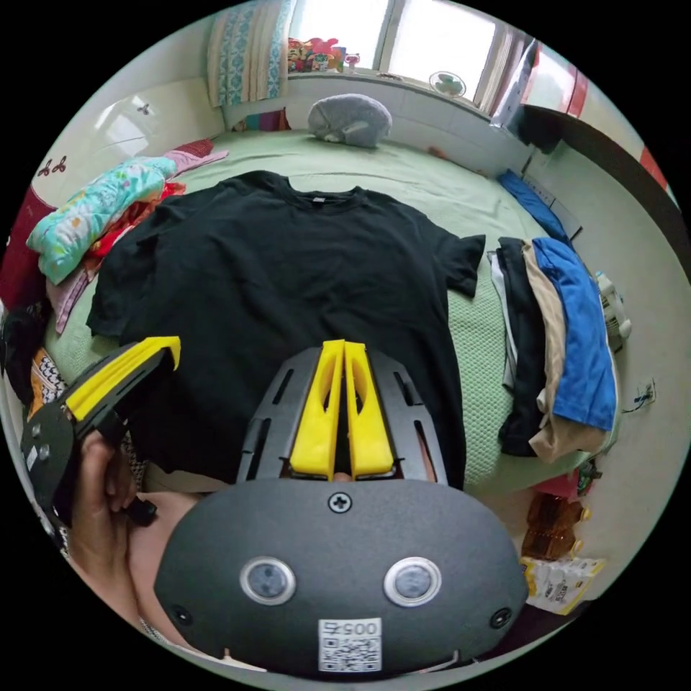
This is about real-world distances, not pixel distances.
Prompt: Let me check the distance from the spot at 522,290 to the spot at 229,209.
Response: It's about 0.550 m.

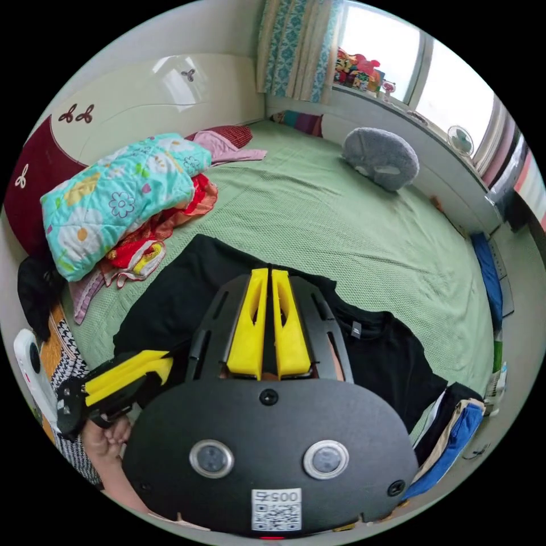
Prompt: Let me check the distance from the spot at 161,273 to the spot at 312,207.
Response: It's about 0.479 m.

